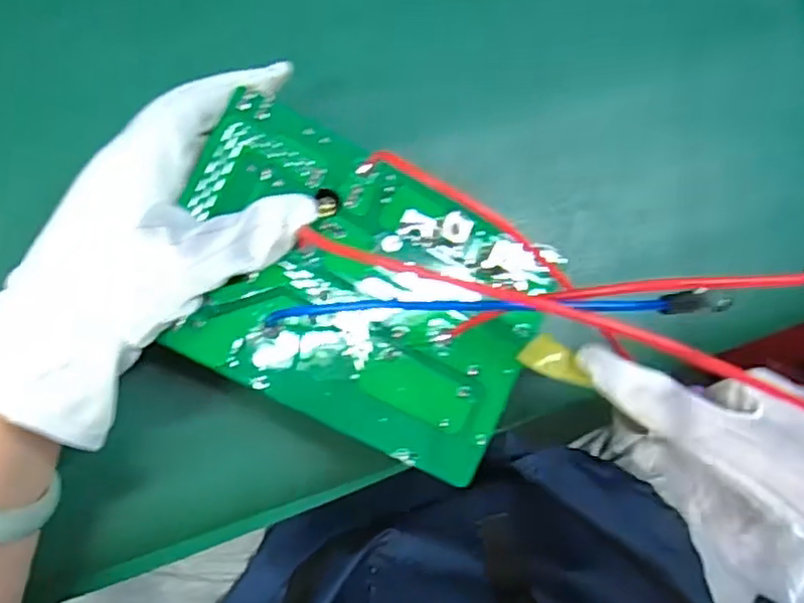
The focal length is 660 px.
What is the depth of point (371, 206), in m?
0.27
